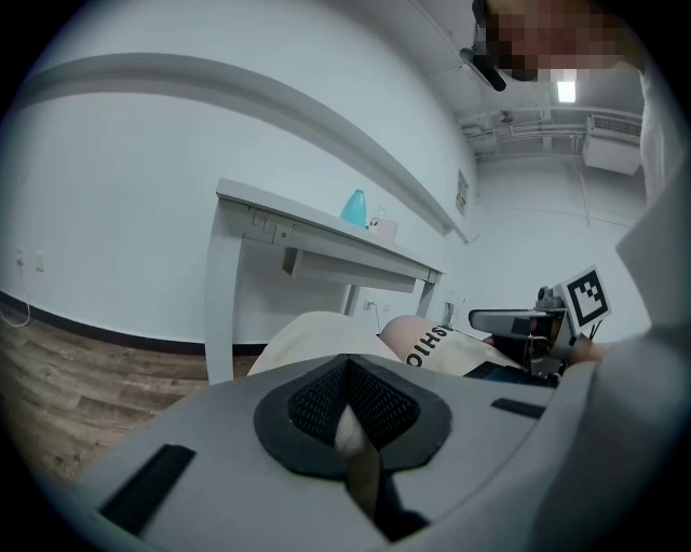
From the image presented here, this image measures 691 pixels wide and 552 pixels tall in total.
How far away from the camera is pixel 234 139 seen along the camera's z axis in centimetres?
58.4

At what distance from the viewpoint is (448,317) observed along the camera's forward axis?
221.9cm

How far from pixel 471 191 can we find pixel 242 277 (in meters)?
3.030

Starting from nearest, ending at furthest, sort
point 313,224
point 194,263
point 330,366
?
point 330,366 < point 313,224 < point 194,263

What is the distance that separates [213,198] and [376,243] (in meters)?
0.804

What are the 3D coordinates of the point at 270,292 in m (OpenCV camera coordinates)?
(-0.431, 0.096, 0.865)

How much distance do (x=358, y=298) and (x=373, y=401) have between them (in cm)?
118.7

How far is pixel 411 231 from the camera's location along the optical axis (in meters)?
1.495

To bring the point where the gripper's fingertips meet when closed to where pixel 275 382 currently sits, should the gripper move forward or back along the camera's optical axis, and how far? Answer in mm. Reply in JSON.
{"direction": "back", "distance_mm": 36}

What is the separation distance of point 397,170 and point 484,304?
7.150 feet

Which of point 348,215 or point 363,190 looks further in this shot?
point 363,190

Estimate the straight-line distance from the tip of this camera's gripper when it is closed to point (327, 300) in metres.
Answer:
0.989

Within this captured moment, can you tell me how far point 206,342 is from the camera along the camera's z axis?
0.736ft

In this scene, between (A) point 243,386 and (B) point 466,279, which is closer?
(A) point 243,386

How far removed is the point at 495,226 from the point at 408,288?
2508 millimetres

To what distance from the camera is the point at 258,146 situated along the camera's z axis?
0.660m

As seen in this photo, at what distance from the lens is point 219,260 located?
221mm

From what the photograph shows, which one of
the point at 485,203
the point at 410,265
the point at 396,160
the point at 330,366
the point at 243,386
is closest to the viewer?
the point at 243,386

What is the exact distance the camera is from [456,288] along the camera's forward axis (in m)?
2.284

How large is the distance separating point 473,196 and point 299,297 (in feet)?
9.517

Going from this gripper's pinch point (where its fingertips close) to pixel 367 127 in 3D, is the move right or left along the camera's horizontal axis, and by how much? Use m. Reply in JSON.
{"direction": "right", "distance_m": 0.122}

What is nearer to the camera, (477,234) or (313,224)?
(313,224)

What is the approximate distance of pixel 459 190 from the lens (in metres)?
1.726

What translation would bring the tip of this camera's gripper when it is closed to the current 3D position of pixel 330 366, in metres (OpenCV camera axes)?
(-0.018, 0.002, -0.018)

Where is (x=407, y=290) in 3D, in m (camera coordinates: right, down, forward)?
(0.250, 0.061, 0.651)

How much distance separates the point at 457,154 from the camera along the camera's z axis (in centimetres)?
157.9

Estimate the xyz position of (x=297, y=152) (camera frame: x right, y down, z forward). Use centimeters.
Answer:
(-28.3, -70.4, 77.9)
